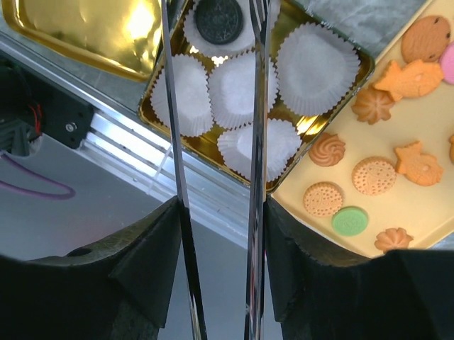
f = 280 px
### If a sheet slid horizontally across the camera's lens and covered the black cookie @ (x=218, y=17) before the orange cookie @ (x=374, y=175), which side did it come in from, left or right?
Left.

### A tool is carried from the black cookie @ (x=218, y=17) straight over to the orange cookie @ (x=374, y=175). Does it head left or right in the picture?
Right.

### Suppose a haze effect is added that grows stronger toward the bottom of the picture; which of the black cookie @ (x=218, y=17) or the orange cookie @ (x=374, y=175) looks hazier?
The orange cookie.

